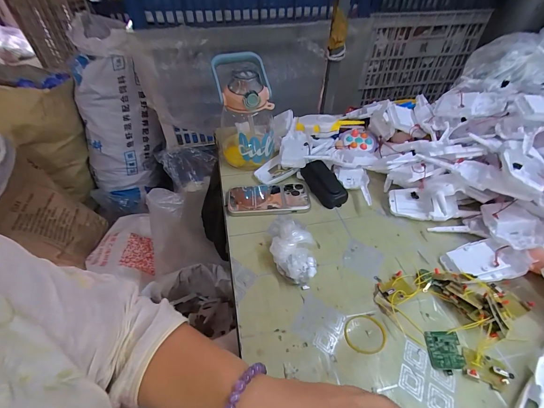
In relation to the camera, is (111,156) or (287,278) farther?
(111,156)

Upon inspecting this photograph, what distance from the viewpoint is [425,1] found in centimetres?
106.4

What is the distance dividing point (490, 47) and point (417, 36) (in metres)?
0.61

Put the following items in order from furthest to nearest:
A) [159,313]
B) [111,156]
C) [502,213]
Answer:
[111,156] > [502,213] > [159,313]

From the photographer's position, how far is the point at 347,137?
0.62 meters

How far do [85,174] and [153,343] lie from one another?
4.726ft

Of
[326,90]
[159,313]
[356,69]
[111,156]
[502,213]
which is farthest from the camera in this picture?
[111,156]

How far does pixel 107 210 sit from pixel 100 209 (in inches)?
1.13

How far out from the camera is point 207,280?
86.6cm

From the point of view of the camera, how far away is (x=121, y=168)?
4.386ft

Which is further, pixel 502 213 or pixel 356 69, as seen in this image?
pixel 356 69

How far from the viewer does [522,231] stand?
404 millimetres

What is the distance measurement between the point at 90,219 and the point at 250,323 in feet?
3.60

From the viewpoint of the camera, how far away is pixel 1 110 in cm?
109.7

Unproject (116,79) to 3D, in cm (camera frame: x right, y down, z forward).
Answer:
(-63.4, -50.9, 112.7)

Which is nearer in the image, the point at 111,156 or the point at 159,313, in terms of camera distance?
the point at 159,313

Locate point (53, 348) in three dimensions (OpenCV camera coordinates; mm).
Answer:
(-156, 103, 197)

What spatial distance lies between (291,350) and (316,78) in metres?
1.00

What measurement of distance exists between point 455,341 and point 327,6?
3.388 feet

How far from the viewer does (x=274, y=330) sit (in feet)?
1.13

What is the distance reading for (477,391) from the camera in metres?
0.30

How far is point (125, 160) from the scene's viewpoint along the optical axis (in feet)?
4.34

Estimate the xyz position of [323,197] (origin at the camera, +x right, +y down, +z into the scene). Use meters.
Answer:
(0.095, -0.012, 0.509)
